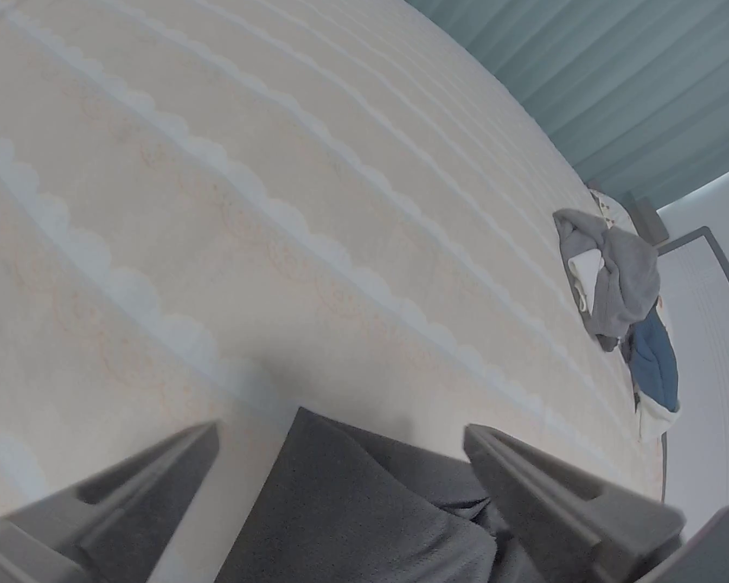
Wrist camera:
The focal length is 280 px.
Prompt: depth of the spot at pixel <308, 502>
Response: 0.087 m

Prompt: What is the depth value of the spot at pixel <555, 103>?
Response: 1.016 m

Prompt: Less than 0.054 m from the camera: is that where the spot at pixel <134, 196> is? Write 1 for yes and 0 for no.
Response: 0

